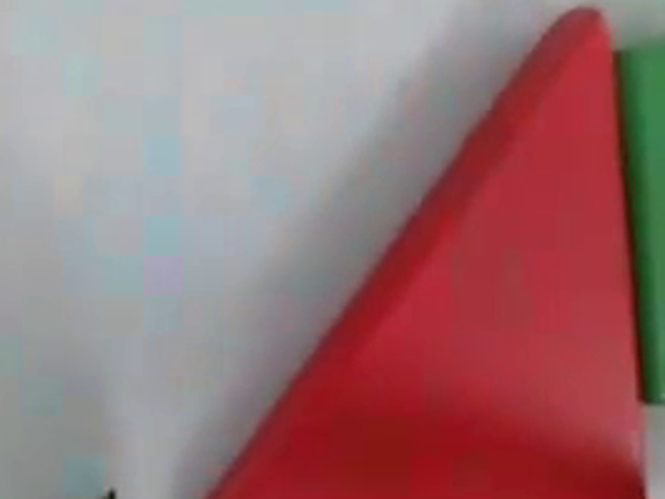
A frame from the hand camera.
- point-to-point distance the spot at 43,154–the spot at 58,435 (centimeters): 2.9
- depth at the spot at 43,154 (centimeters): 11.1
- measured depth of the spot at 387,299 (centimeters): 11.3
